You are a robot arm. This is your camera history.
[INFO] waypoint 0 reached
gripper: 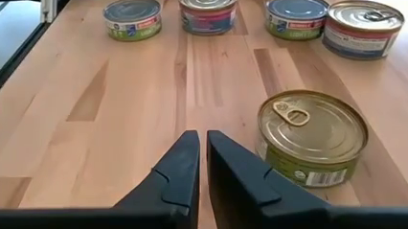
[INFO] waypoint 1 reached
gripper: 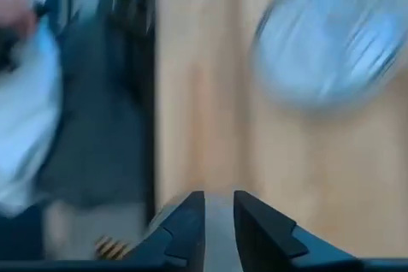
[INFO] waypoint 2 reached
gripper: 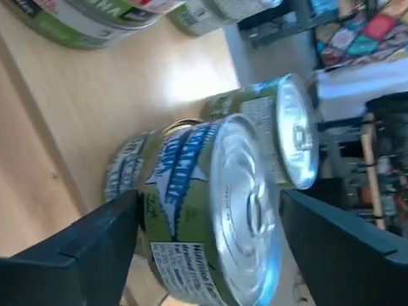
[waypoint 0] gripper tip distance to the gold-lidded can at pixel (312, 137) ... 16.4cm
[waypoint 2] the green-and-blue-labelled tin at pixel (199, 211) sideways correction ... 0.6cm left
